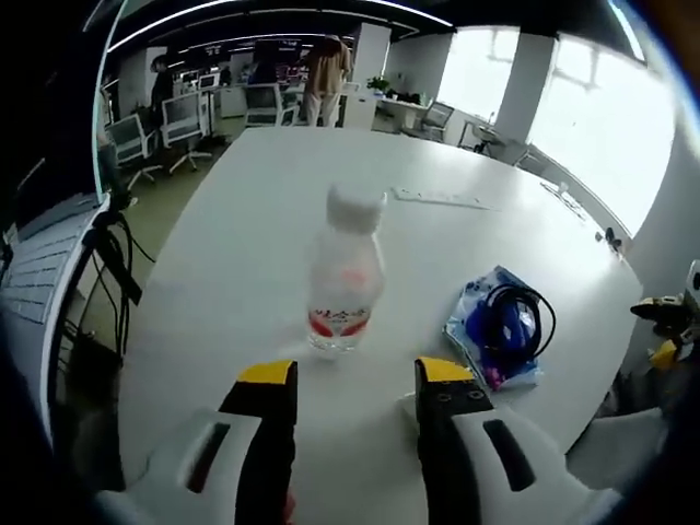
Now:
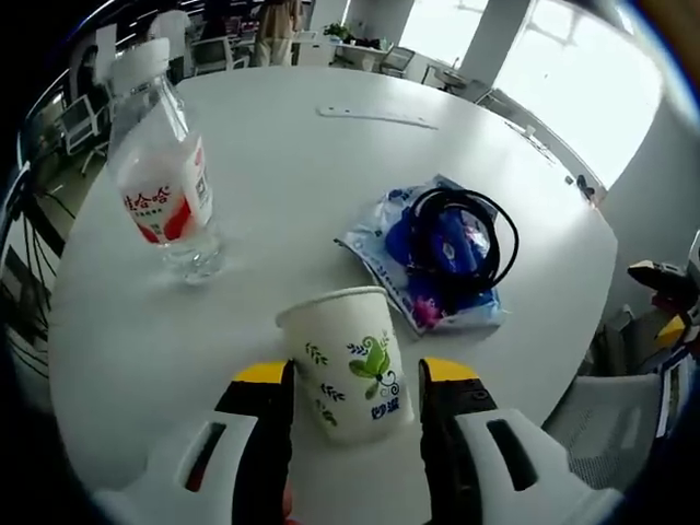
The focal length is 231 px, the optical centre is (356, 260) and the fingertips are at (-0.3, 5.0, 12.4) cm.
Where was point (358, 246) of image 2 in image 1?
[454, 334]
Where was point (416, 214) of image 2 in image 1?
[488, 307]
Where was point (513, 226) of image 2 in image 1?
[551, 310]
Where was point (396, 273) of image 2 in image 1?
[474, 351]
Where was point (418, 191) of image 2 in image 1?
[486, 284]
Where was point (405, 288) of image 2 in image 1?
[479, 361]
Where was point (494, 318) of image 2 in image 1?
[534, 379]
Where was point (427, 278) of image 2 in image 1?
[492, 353]
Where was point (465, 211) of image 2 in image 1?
[520, 302]
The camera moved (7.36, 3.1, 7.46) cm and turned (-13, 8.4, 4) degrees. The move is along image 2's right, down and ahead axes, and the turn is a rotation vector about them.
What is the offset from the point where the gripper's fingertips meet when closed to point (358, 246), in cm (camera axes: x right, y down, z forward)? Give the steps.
Same point in image 1: (454, 334)
Lens distortion: too large to triangulate
Depth ≈ 18.3 cm
Right of the camera = (x - centre x) * depth / focal length = (358 - 356) * 18.3 / 231 = 0.2 cm
Down from the camera = (y - centre y) * depth / focal length = (246 - 260) * 18.3 / 231 = -1.1 cm
Offset = (right, down, depth) - fingertips = (0.2, -1.1, 18.3) - (-0.3, 5.0, 12.4) = (0.5, -6.1, 5.9) cm
Between the fingers? no
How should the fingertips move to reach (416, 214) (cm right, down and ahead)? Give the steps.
Same point in image 1: (488, 307)
Lens distortion: too large to triangulate
Depth ≈ 20.6 cm
Right of the camera ≈ 5.5 cm
Down from the camera ≈ -4.2 cm
Offset = (right, down, depth) - fingertips = (5.5, -4.2, 20.6) - (-0.3, 5.0, 12.4) = (5.8, -9.2, 8.2) cm
Between the fingers? no
